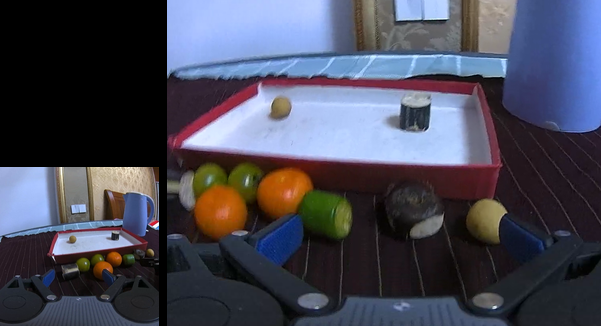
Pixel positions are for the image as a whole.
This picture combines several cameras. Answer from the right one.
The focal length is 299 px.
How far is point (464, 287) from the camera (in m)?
0.159
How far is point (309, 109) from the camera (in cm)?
39.2
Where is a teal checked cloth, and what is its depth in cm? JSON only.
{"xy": [338, 67], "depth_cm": 59.0}
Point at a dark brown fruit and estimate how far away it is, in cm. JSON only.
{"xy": [414, 209], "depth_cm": 19.3}
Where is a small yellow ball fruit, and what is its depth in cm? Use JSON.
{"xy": [280, 108], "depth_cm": 35.7}
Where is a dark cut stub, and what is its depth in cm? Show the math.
Position in the image: (415, 113)
Edges: (413, 131), (416, 92)
Apparent span = √((416 − 413)² + (131 − 92)²) = 39 px
Real span ≈ 4.4 cm
Depth = focal length × real span / apparent span = 299 × 4.4 / 39 = 33.7 cm
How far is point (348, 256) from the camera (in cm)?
18.4
